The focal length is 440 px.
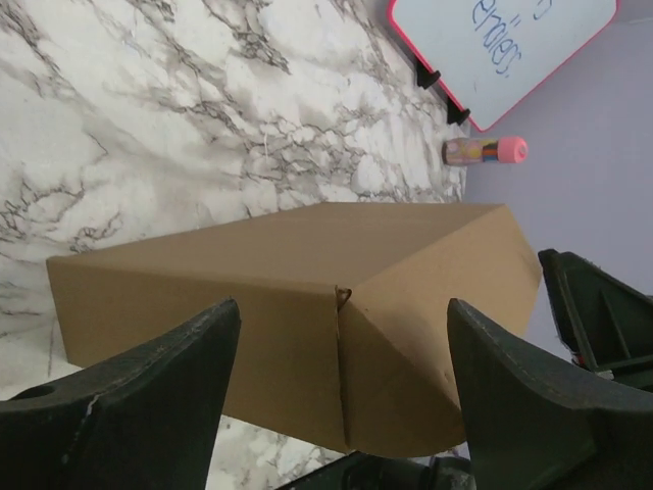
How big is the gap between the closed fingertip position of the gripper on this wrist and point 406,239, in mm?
81

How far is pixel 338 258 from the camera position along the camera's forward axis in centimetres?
18.7

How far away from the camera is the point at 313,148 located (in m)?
0.436

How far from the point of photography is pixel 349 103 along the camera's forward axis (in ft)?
1.593

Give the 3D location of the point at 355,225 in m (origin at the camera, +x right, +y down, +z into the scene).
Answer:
(0.019, -0.012, 0.277)

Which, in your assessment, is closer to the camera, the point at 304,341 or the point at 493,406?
the point at 493,406

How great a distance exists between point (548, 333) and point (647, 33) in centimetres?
56.8

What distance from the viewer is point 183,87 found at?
30.8 cm

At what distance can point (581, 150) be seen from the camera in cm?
77.9

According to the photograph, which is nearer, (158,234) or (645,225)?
(158,234)

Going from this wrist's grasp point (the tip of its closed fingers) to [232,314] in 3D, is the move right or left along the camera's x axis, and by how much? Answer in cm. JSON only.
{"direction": "left", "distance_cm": 3.4}

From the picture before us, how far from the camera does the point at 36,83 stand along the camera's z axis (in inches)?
9.29

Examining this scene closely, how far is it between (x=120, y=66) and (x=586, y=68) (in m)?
0.836

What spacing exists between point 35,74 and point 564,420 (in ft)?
0.903

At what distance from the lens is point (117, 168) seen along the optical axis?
0.273 meters

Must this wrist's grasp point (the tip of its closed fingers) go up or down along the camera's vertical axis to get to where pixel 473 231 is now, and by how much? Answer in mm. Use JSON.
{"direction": "up", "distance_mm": 29}

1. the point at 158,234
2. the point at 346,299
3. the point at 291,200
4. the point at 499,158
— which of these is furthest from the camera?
the point at 499,158

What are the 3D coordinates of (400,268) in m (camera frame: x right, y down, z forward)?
(0.029, 0.009, 0.171)

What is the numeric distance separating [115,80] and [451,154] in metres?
0.572

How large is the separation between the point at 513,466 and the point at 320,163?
388 mm

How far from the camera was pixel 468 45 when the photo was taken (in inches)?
23.99

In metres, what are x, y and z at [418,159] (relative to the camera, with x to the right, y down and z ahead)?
(0.139, -0.128, 0.656)

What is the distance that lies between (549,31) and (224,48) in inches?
22.58

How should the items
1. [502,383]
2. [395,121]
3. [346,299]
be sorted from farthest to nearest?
[395,121]
[346,299]
[502,383]

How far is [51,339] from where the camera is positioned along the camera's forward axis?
24.7 cm

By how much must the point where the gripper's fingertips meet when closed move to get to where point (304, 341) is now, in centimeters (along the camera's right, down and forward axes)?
(-1.2, 1.3, 0.6)

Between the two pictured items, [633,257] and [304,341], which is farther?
[633,257]
